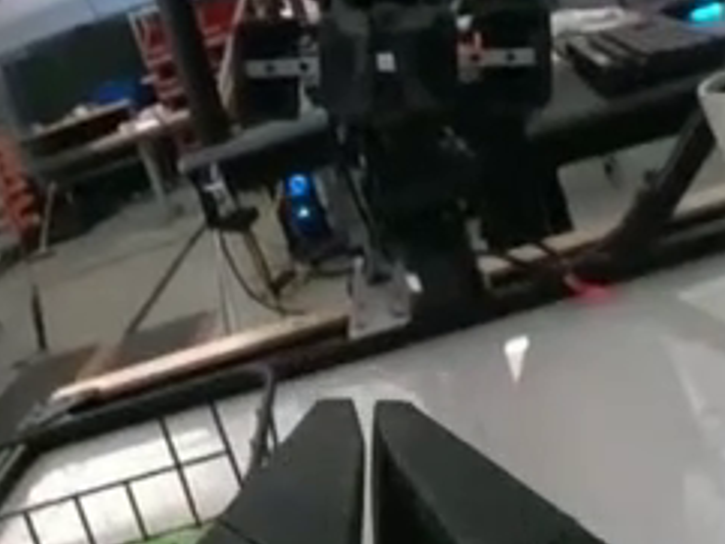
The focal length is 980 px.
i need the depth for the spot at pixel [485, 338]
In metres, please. Roughly 0.566 meters.
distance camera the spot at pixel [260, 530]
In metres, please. The spot at pixel [260, 530] sits about 0.073 meters away.
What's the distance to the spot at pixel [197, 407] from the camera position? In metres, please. That's 0.605 meters.
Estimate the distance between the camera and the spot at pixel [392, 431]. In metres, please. Around 0.098 meters.
